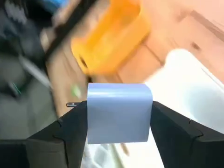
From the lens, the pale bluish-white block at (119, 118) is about 0.10 metres away.
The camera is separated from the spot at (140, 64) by 0.37 metres.
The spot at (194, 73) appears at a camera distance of 0.29 metres.
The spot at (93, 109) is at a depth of 0.10 metres.
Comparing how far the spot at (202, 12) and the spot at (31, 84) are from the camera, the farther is the spot at (31, 84).
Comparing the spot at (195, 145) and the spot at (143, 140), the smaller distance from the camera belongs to the spot at (195, 145).
